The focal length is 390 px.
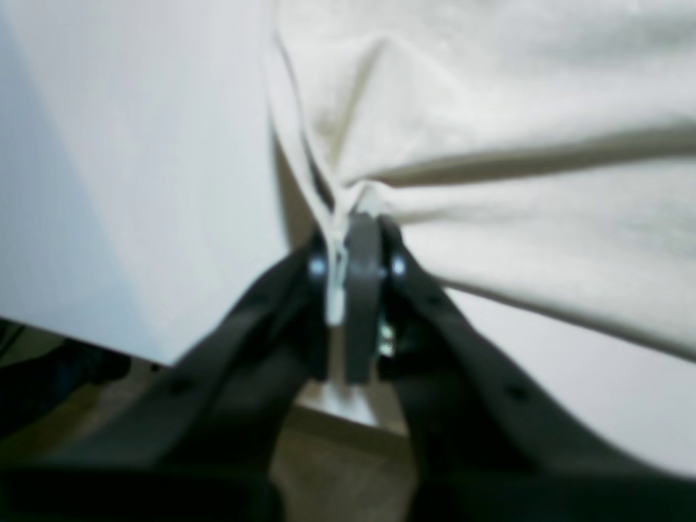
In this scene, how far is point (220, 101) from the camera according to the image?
4.38 inches

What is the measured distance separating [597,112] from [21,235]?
17.4cm

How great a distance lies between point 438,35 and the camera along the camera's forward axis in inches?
4.11

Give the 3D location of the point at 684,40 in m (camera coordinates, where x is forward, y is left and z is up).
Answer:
(0.093, -0.080, 0.052)

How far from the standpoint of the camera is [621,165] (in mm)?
101

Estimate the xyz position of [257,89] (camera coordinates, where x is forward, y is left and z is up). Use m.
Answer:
(0.109, 0.025, 0.047)

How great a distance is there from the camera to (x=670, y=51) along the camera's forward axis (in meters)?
0.094

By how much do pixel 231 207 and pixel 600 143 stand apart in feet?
0.329

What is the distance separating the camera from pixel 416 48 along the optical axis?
0.105m

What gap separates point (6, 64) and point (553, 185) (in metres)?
0.166

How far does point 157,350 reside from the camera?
0.409 ft

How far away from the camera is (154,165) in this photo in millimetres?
117

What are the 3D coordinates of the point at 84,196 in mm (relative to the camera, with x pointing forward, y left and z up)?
(121, 82, 20)

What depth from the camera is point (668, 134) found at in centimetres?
9.7

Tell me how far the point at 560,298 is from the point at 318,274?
0.211ft

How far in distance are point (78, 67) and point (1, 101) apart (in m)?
0.030

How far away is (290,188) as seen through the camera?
0.361 feet

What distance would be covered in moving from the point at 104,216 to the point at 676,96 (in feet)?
0.522
